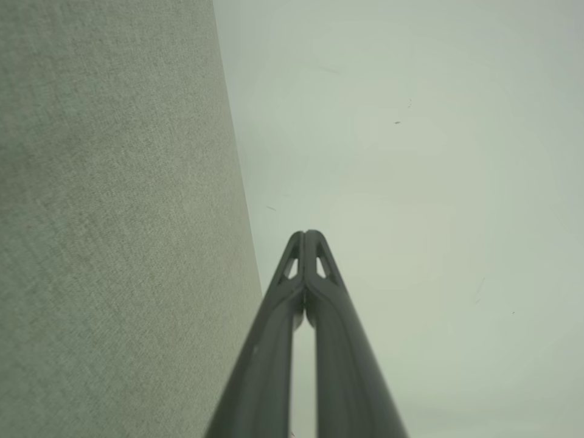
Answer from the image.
| d(the spot at (x=270, y=39), the spot at (x=323, y=150)) (cm) | 18.4 |
| d(the spot at (x=514, y=143), the spot at (x=578, y=110)) (cm) | 9.0 |
| d(the spot at (x=572, y=174), the spot at (x=524, y=145)) (cm) | 9.4 |
| the spot at (x=323, y=150) depth (cm) | 50.3 |
| the spot at (x=572, y=174) distance from viewpoint (cm) | 43.4 |
| estimated depth of the spot at (x=270, y=39) (cm) | 44.5 |
| the spot at (x=524, y=145) distance to camera (cm) | 43.4 |
| the spot at (x=540, y=86) z distance from camera (cm) | 40.2 |
